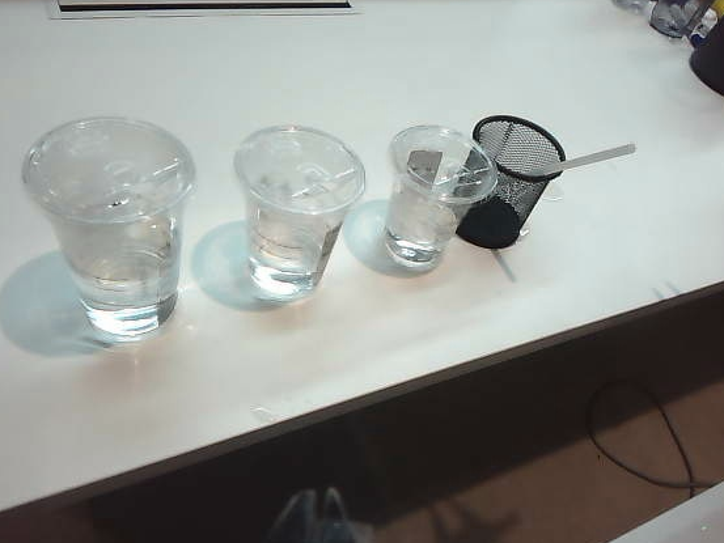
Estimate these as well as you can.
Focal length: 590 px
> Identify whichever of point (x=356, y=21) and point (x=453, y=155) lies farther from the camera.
Point (x=356, y=21) lies farther out.
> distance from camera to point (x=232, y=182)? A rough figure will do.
The depth is 59 centimeters.
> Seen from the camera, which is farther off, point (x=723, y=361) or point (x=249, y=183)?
I think point (x=723, y=361).
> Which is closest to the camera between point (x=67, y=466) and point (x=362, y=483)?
That would be point (x=67, y=466).
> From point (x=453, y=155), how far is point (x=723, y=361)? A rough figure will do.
Just about 131 centimeters.
